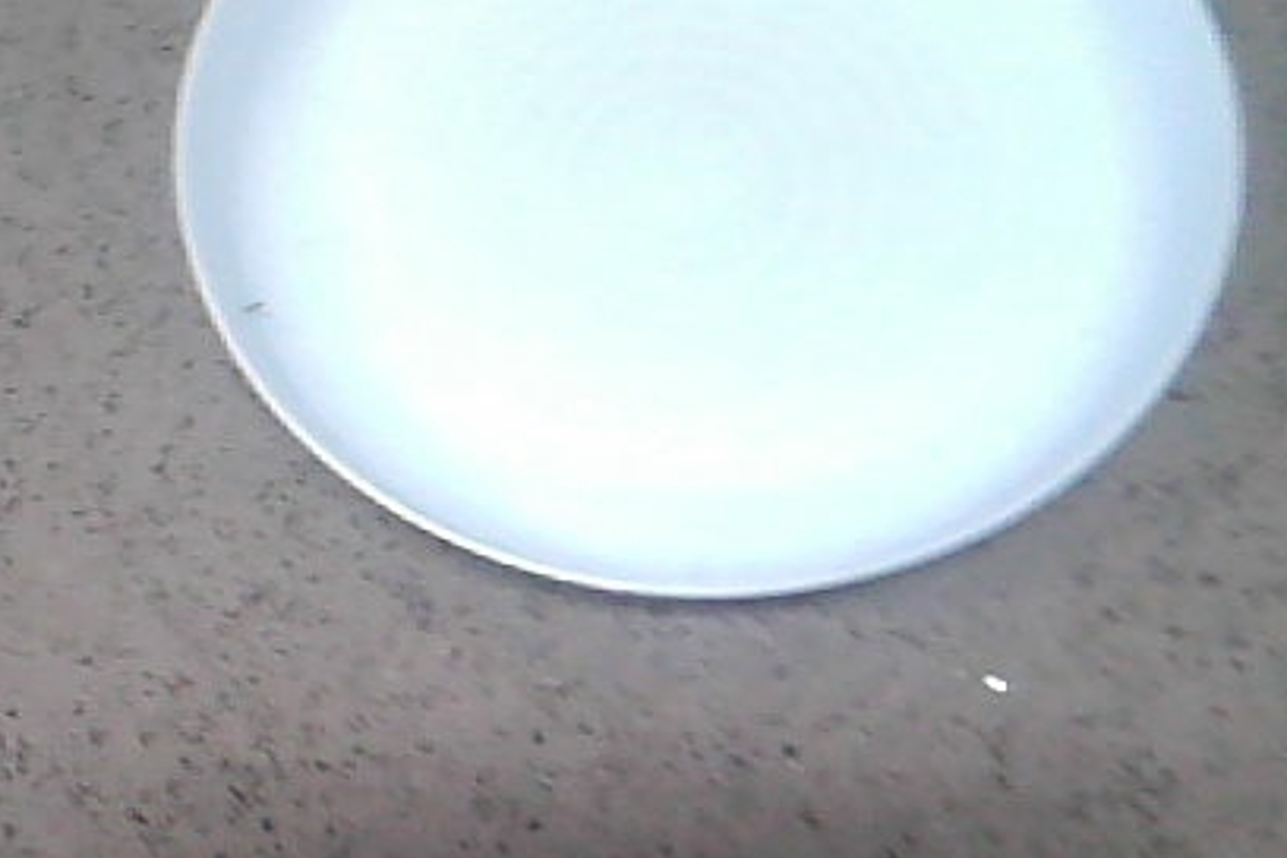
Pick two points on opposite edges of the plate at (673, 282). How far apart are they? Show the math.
True size ≈ 17.2 cm
Edges: (200, 285), (1219, 285)
Size in the image = 1219 − 200 = 1019 px
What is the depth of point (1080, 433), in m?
0.255
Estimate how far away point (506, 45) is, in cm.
31.2
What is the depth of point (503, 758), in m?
0.258
